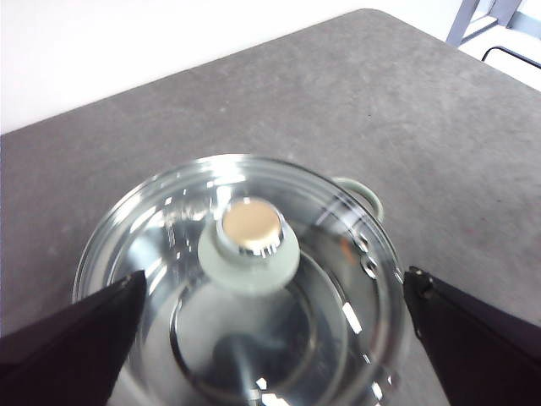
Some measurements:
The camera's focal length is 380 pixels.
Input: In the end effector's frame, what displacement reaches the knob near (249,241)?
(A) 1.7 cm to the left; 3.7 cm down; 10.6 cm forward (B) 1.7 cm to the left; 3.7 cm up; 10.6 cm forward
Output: (A)
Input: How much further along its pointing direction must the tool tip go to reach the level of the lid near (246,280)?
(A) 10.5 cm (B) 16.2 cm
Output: (A)
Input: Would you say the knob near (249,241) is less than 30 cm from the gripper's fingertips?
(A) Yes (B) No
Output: (A)
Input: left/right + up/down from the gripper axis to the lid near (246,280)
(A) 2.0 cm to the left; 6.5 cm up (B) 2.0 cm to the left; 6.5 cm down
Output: (B)
